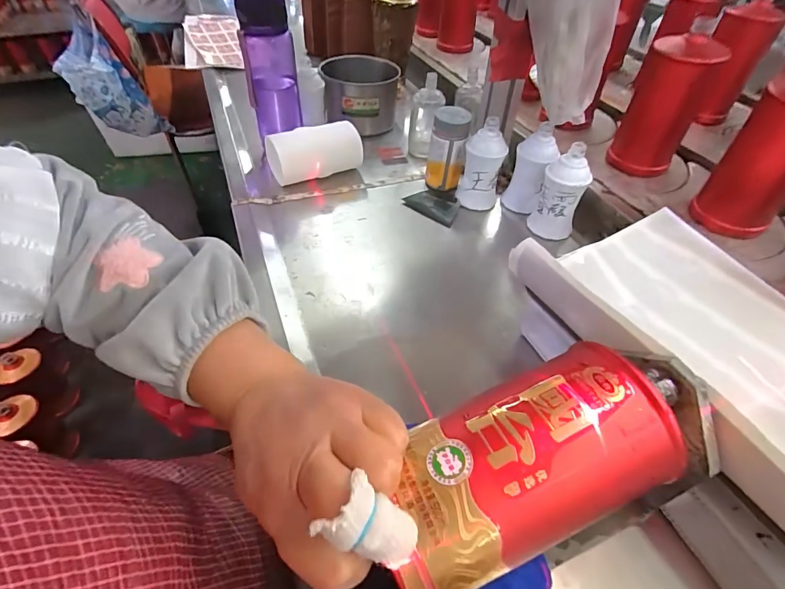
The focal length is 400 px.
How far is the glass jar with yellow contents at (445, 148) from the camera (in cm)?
58.3
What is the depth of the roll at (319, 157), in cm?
60.1
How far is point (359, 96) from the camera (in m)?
0.68
